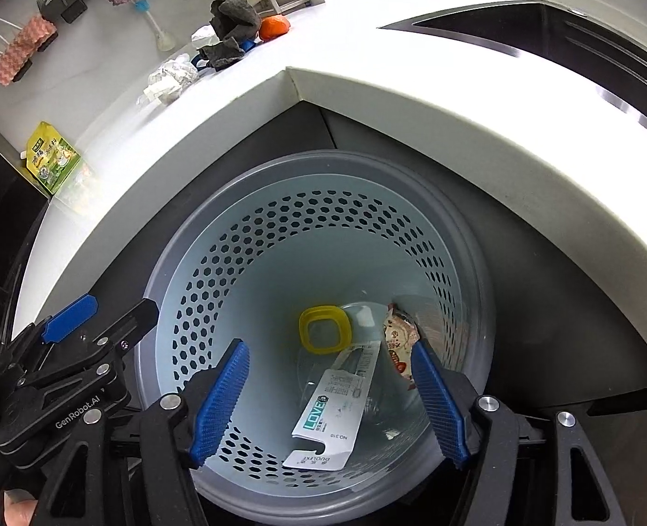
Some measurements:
Q: i need the depth for point [434, 56]
Report lengths in inches. Leave out the unit.
A: 5.5
Q: With point [211, 111] as zero, what's the depth of point [135, 272]? Report lengths in inches. Leave out the unit.
A: 1.6
Q: depth from camera for point [150, 402]
Report lengths in inches. Leave out the unit.
A: 6.8
Q: What's the distance between point [150, 402] and point [211, 111]? Report lengths in inches. Leave out the unit.
A: 9.2
Q: I wonder if point [272, 383] is further away from the camera than point [117, 233]. Yes or no?
A: Yes.
Q: Find the distance between point [487, 101] and the camera. Report lengths in inches. Leave out the unit.
A: 4.0
Q: Based on this photo, what's the distance between point [434, 56] and point [272, 383]? Report lengths in inches. Leave out the unit.
A: 15.0
Q: How much is the distance from point [135, 272] to point [487, 101]? Report lengths in inches. Leave out the unit.
A: 11.9
